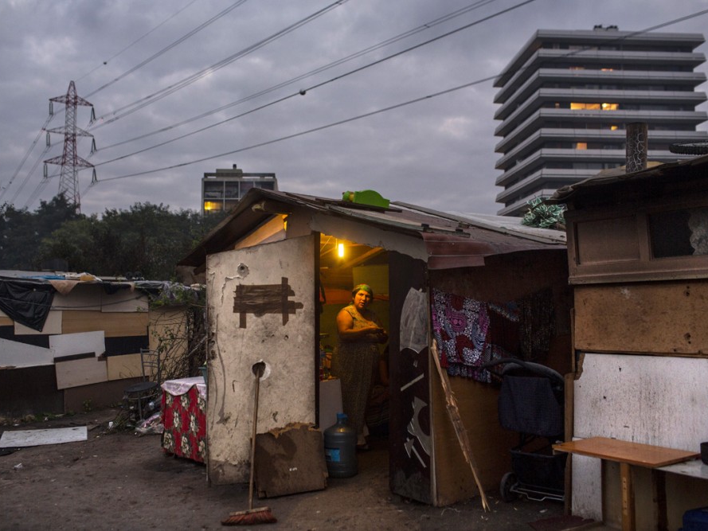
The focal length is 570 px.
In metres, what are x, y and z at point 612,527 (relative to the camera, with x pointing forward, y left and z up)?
(4.79, -2.16, -2.19)

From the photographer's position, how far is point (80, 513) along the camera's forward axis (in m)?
5.88

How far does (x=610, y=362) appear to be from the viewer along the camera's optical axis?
4965 mm

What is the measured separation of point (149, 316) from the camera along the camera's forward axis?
13.8m

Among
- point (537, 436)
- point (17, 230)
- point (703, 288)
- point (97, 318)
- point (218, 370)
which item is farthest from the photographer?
point (17, 230)

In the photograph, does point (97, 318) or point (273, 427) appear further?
point (97, 318)

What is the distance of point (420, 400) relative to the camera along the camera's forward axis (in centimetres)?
578

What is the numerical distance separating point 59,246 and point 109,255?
2363 millimetres

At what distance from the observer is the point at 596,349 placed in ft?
16.7

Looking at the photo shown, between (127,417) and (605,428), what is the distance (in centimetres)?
839

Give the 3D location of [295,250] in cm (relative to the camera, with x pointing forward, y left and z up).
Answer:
(681, 71, 18)

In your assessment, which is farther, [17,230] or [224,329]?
[17,230]

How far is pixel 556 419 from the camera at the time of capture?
5.27 m

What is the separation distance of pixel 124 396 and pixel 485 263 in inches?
290

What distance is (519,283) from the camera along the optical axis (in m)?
6.68

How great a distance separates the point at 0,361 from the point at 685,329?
11685 mm

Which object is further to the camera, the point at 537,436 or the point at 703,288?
the point at 537,436

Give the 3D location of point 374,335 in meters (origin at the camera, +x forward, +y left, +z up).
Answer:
(7.81, -0.28, -0.96)

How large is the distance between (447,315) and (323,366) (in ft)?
9.07

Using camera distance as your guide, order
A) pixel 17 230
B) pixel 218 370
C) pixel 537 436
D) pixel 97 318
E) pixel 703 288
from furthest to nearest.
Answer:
pixel 17 230 → pixel 97 318 → pixel 218 370 → pixel 537 436 → pixel 703 288

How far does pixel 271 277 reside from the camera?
672cm

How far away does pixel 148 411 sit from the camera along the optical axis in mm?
10414

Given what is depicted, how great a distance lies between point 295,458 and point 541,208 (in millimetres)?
6254
